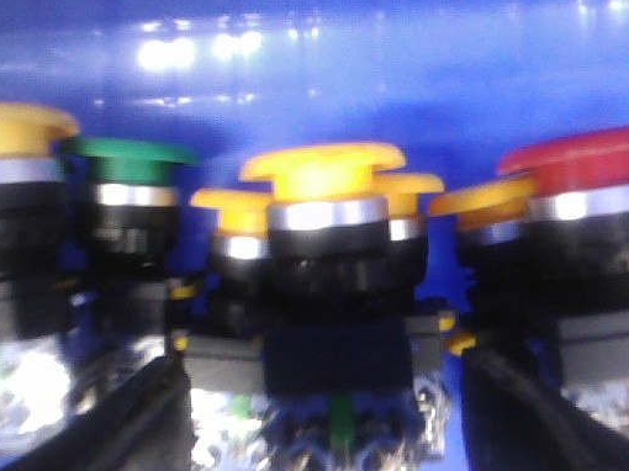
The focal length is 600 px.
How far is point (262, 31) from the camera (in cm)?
19.1
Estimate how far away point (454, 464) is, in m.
0.188
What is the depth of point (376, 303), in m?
0.140
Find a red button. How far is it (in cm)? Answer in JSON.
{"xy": [600, 158], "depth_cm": 12.8}
